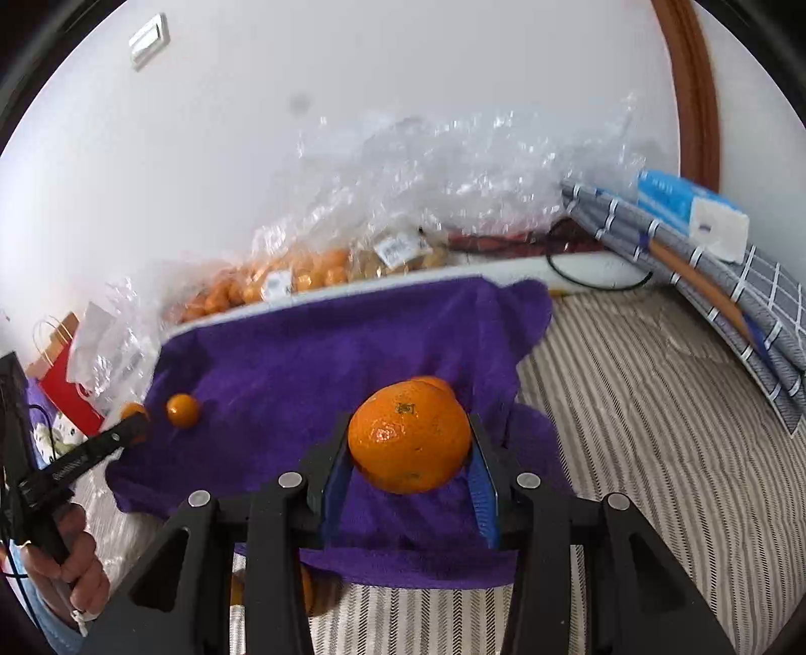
Tell me if the larger orange at pixel 409,435 would slide into a 8.4 centimetres opening without touching the sides. (Y/N) -> Y.
Work out how far the towel at pixel 272,381 is from the camera's viewpoint. (in centimeters) -> 25.4
Say which is more distant from the camera: the larger orange at pixel 409,435 or the grey checked cloth at pixel 617,228. -> grey checked cloth
